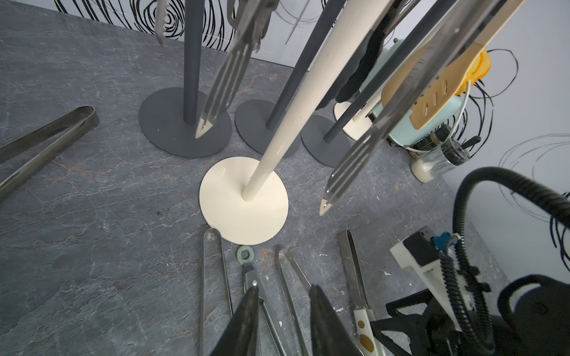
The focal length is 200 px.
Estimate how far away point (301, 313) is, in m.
0.269
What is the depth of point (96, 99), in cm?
28.8
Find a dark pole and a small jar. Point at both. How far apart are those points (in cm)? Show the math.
Dark pole: pixel (299, 67), depth ≈ 29.8 cm
Small jar: pixel (448, 156), depth ≈ 48.3 cm
Offset across the image ≈ 39.1 cm
Depth offset = 48.3 - 29.8 = 18.5 cm
Straight-line distance = √(offset across the image² + depth offset²) = √(39.1² + 18.5²) = 43.3 cm
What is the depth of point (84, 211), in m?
0.224
